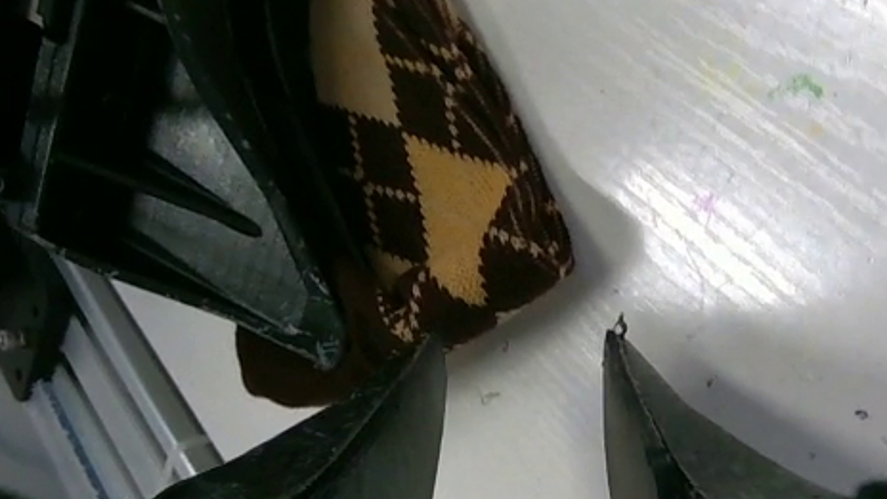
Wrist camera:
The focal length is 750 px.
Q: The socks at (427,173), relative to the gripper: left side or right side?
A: left
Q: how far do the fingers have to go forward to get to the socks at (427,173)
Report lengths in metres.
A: 0.051
